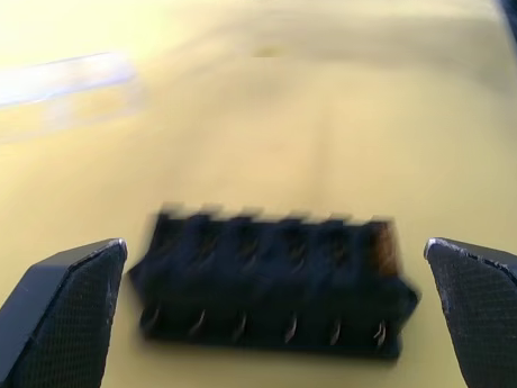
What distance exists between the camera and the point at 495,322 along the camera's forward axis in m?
0.078

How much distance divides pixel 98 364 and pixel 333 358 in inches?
3.82

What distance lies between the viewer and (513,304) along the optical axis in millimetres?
73

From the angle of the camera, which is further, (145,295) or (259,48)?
(259,48)

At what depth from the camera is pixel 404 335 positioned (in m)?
0.164

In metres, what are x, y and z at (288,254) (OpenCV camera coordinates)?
(0.010, 0.022, 0.158)

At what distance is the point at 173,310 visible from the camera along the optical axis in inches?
5.81

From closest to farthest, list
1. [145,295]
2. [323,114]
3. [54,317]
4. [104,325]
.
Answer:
[54,317], [104,325], [145,295], [323,114]

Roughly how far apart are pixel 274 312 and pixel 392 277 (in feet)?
0.135

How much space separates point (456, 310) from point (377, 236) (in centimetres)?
7.1

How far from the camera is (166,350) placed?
0.155 metres

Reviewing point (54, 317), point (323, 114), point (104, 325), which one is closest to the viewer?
point (54, 317)

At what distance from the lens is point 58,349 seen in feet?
0.211

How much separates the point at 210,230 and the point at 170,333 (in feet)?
0.134

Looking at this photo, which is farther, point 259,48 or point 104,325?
point 259,48

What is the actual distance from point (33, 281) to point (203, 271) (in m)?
0.085

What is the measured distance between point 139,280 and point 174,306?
0.015m

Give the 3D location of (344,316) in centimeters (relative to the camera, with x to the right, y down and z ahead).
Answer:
(2.8, 4.1, 14.8)

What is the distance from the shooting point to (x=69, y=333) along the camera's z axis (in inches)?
2.67

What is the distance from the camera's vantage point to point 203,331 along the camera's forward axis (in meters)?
0.150

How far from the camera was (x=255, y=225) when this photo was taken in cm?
16.9

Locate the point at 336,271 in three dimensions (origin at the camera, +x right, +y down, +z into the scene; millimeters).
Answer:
(26, 26, 151)
